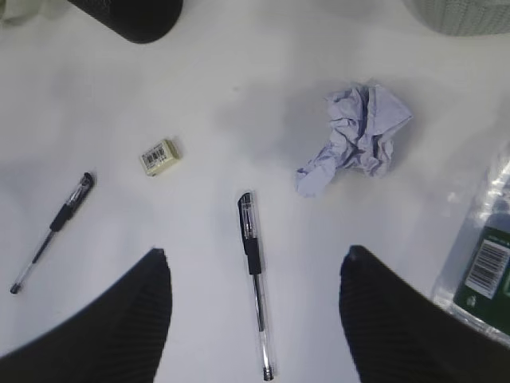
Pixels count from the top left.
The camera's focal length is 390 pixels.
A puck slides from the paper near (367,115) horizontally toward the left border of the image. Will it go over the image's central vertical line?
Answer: yes
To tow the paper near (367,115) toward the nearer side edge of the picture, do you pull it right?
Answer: yes
